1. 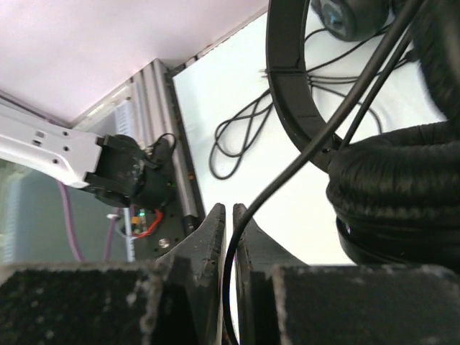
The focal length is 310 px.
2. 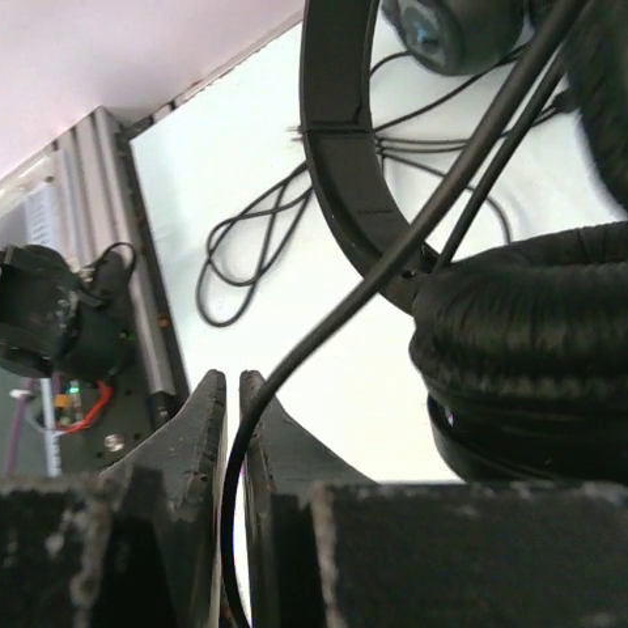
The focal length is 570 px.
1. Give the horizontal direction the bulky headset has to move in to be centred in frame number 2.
left
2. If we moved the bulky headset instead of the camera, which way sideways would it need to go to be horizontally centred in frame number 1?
left
